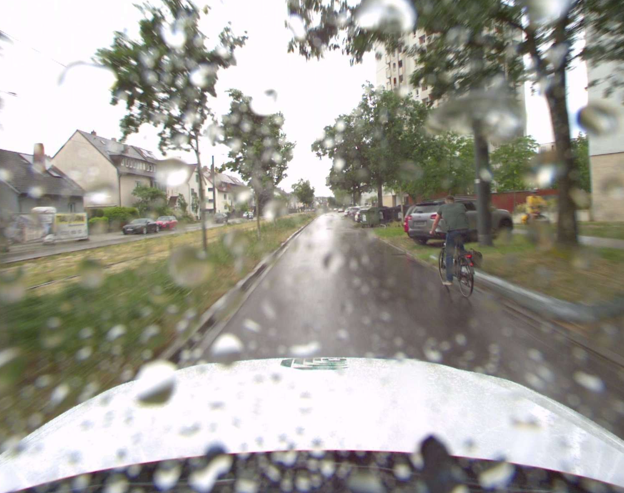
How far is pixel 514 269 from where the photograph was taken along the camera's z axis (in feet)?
24.2

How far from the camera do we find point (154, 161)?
6168 cm

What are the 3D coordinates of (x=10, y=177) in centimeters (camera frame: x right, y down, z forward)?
(-2503, -570, 3274)

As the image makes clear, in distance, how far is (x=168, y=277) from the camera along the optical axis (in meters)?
6.74

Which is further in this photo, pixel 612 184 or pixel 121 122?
pixel 612 184

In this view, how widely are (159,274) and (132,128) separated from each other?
3092 millimetres

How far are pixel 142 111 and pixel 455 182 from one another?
30543 millimetres

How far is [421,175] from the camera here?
35.4 metres

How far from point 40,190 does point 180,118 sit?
33.4 meters

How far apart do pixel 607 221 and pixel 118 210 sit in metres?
39.8

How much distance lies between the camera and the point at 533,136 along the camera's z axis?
33643mm

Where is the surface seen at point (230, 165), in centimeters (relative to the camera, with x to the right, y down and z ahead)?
(-359, -353, 1741)

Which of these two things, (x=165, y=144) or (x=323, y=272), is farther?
(x=323, y=272)

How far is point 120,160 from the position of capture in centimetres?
4935

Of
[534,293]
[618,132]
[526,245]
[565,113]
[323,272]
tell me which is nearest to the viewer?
[534,293]

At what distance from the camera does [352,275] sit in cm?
892

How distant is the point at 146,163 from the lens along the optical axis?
55.8m

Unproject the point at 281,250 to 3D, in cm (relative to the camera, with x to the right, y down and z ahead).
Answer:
(-111, 12, 1445)

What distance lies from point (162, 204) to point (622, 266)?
49.7 meters

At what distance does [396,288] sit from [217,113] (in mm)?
5414

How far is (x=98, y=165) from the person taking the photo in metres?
47.3

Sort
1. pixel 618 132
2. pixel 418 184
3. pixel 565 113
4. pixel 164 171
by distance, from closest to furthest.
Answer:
pixel 565 113 < pixel 618 132 < pixel 418 184 < pixel 164 171

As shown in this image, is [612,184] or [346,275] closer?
[346,275]
